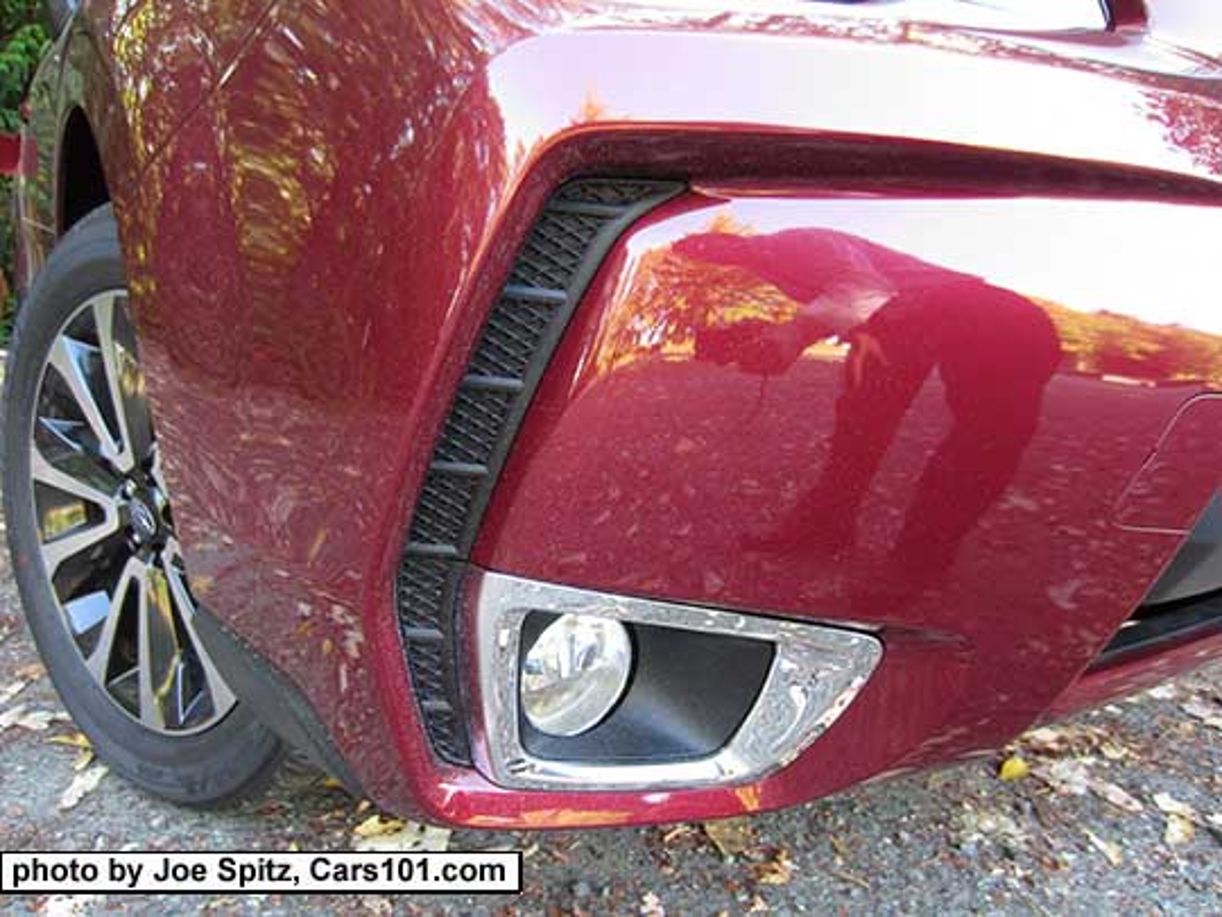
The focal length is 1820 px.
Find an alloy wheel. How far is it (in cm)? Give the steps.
Pixel: (116, 526)
Edges: (71, 318), (161, 730)
Span in the image = √((161 - 71)² + (730 - 318)²) = 422 px
Physical span ≈ 43.2 cm
Depth = focal length × physical span / span in the image = 1820 × 43.2 / 422 = 186.3 cm
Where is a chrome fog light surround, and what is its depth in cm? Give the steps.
Pixel: (750, 750)
Edges: (474, 678), (854, 696)
Span in the image = √((854 - 474)² + (696 - 678)²) = 380 px
Physical span ≈ 29.0 cm
Depth = focal length × physical span / span in the image = 1820 × 29.0 / 380 = 138.9 cm
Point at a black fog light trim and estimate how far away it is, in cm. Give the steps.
Pixel: (664, 698)
Edges: (523, 741), (770, 666)
Span in the image = √((770 - 523)² + (741 - 666)²) = 258 px
Physical span ≈ 20.2 cm
Depth = focal length × physical span / span in the image = 1820 × 20.2 / 258 = 142.5 cm
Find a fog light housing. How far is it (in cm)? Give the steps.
Pixel: (575, 673)
Edges: (539, 730), (609, 619)
Span in the image = √((609 - 539)² + (730 - 619)²) = 131 px
Physical span ≈ 10.2 cm
Depth = focal length × physical span / span in the image = 1820 × 10.2 / 131 = 141.7 cm
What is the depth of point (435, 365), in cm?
126.1
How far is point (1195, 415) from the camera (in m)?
1.301
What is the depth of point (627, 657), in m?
1.435
